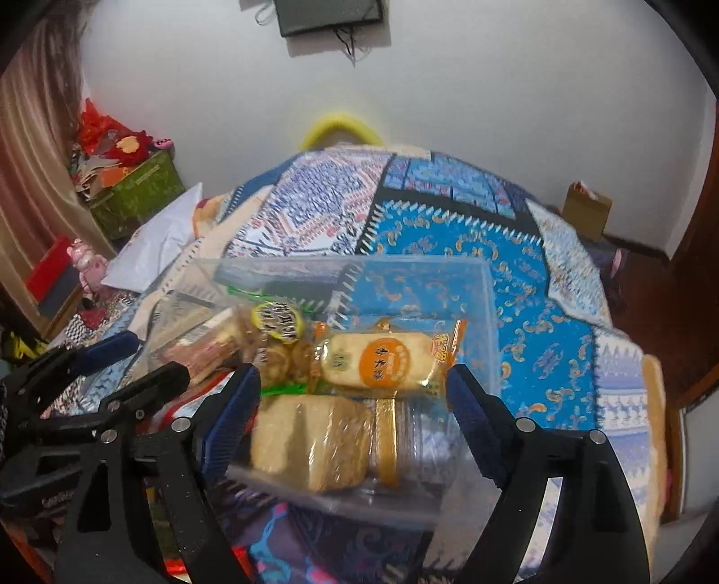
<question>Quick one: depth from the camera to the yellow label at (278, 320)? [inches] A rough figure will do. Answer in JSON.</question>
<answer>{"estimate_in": 8}</answer>
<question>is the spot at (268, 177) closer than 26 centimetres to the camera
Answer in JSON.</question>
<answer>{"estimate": false}</answer>
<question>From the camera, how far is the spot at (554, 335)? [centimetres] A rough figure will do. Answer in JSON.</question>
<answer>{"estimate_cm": 20}</answer>
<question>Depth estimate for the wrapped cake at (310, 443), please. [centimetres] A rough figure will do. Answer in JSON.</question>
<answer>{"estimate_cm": 13}</answer>
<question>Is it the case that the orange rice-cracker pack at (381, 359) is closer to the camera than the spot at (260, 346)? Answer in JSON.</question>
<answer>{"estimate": true}</answer>
